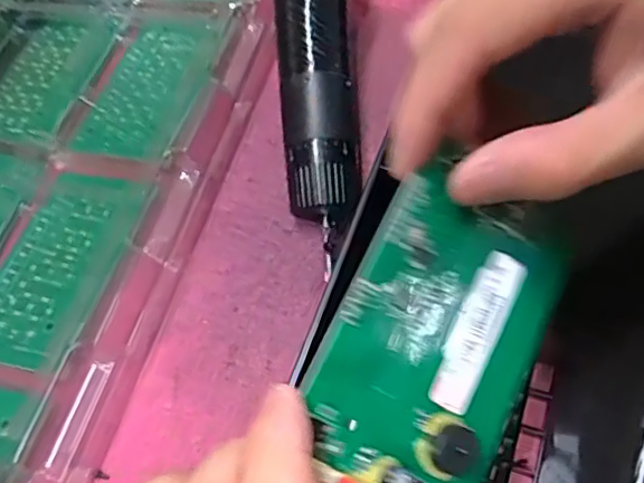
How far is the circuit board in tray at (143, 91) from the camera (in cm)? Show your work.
Edges: (195, 23), (115, 157)
Physical span ~ 8.5 cm
Span in the image = sqrt((195 - 115)**2 + (157 - 23)**2) = 156 px
Focal length ~ 660 px
Depth = focal length * physical span / span in the image = 660 * 8.5 / 156 = 36.0 cm
